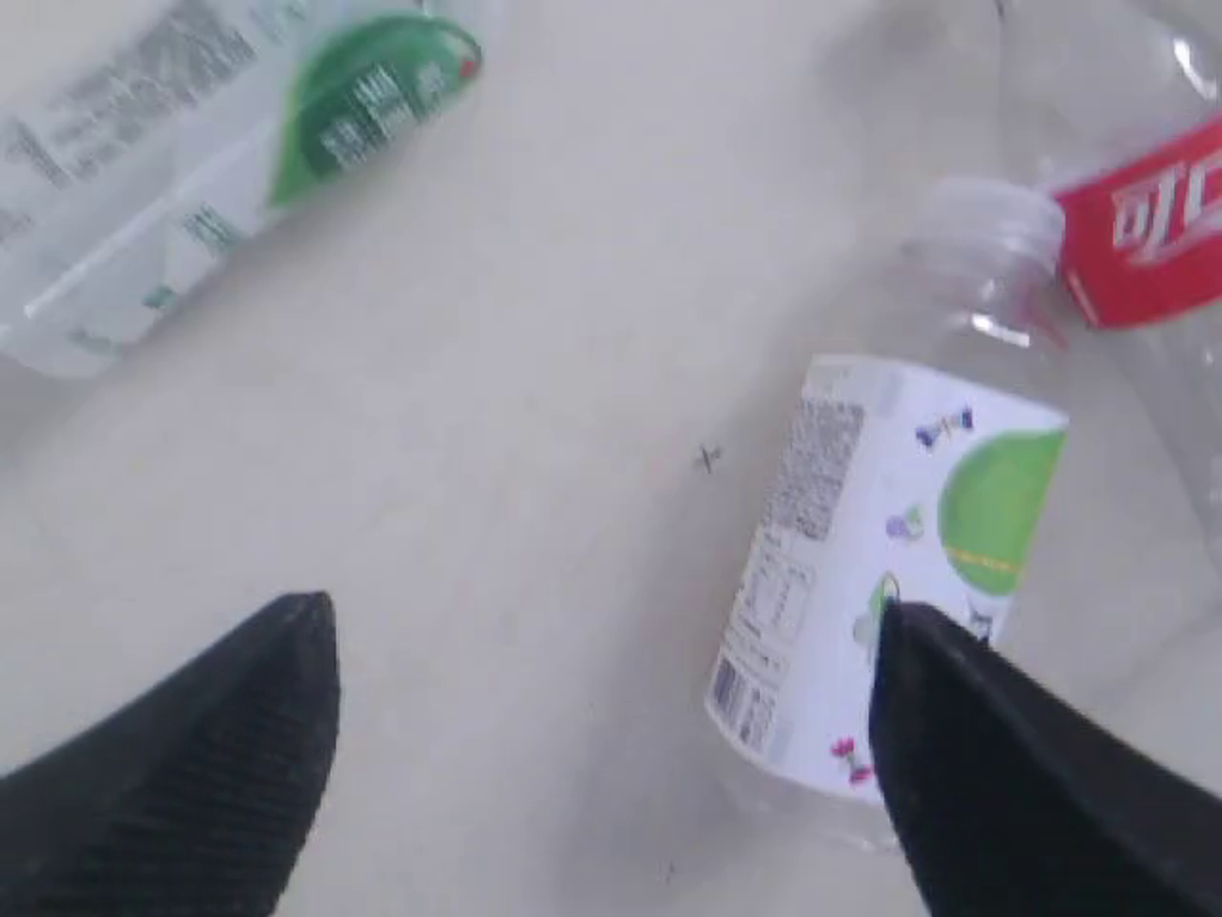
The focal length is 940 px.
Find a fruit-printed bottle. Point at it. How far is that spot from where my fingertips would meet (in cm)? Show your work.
Where the fingertips would meet: pixel (620, 666), depth ≈ 12.0 cm
Fruit-printed bottle: pixel (898, 554), depth ≈ 23.5 cm
Ahead = object depth - fingertip depth = 23.5 - 12.0 = 11.5 cm
Right of the fingertips ≈ 7.1 cm
Down from the fingertips ≈ 0.3 cm
Distance = √(ahead² + right² + down²) = √(11.5² + 7.1² + 0.3²) = 13.5 cm
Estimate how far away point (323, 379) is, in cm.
27.2
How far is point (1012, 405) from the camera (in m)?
0.24
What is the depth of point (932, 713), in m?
0.10
